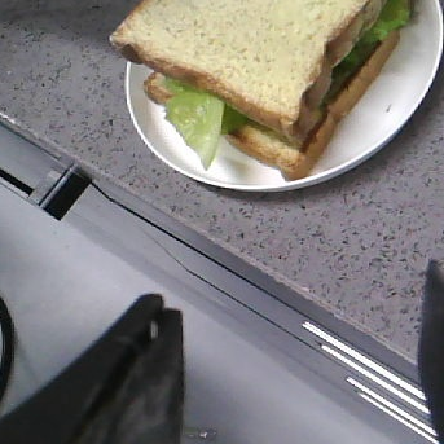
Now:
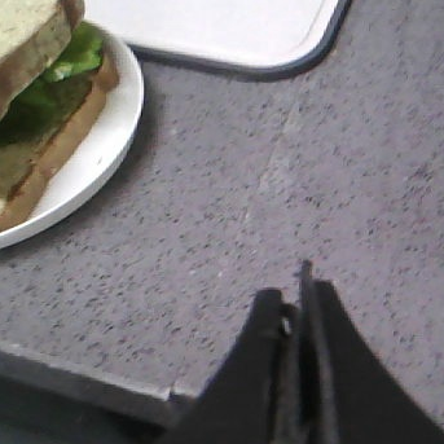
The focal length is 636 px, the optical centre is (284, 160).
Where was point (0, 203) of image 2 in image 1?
[297, 149]
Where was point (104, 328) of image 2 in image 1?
[386, 292]
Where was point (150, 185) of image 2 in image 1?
[441, 145]
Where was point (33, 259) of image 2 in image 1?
[321, 204]
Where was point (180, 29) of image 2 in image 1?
out of view
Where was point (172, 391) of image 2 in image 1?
out of view
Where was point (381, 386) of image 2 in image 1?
on the gripper
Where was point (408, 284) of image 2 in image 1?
out of view
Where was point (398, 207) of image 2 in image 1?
out of view
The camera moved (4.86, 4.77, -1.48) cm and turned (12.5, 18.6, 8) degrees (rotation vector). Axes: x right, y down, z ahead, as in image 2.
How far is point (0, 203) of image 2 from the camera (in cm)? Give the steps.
In image 1: (297, 149)
Lens distortion: small
Corrected for the turn = (297, 149) rotated by (-12.5, -18.6, -8) degrees = (91, 307)
Disparity in y = 307 - 203 = 104 px
Pixels from centre = 307 - 160 = 147 px
Depth = (focal length * move down - pixels from centre * move ahead) / disparity = (636 * 4.77 - 147 * (-1.48)) / 104 = (3033.72 - (-217.56)) / 104 = 3251.28 / 104 = 31.3 cm
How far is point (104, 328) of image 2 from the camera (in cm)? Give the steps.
In image 1: (386, 292)
Lens distortion: small
Corrected for the turn = (386, 292) rotated by (-12.5, -18.6, -8) degrees = (206, 444)
Disparity in y = 444 - 328 = 116 px
Pixels from centre = 444 - 160 = 284 px
Depth = (focal length * move down - pixels from centre * move ahead) / disparity = (636 * 4.77 - 284 * (-1.48)) / 116 = (3033.72 - (-420.32)) / 116 = 3454.04 / 116 = 29.8 cm
